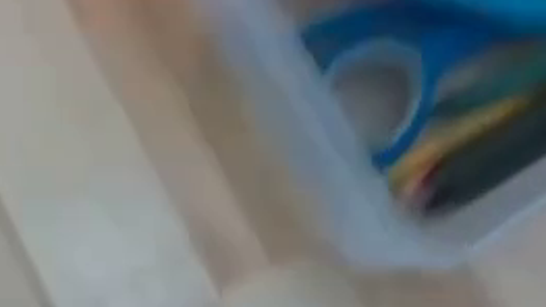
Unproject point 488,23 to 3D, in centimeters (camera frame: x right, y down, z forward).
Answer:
(7.0, -4.2, 24.7)

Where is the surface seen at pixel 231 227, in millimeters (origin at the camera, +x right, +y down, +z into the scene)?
(-13, 22, 198)

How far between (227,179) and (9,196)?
6.4cm

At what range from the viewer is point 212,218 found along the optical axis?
196 mm

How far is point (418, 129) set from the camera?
22.2 cm

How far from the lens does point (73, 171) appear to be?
0.605ft

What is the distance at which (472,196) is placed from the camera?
22.6cm

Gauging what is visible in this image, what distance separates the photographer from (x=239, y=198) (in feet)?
0.67

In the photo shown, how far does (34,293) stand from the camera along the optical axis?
16.7cm

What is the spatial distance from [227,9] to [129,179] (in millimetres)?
54

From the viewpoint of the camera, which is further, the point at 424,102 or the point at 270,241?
the point at 424,102

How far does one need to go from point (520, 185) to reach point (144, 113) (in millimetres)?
134

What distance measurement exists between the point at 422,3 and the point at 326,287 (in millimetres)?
99

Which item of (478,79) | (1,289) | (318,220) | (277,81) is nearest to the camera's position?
(1,289)

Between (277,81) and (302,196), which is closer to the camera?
(277,81)

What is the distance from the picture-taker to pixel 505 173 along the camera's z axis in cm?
23.0

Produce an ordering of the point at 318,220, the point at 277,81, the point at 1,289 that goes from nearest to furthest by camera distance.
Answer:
1. the point at 1,289
2. the point at 277,81
3. the point at 318,220

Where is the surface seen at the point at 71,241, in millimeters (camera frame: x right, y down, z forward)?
(-55, 24, 176)

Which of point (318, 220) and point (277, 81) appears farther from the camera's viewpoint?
point (318, 220)

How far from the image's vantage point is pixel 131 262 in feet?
0.59

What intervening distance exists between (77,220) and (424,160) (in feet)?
0.36

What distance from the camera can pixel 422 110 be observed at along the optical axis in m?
0.23

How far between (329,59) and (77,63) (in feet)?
0.25
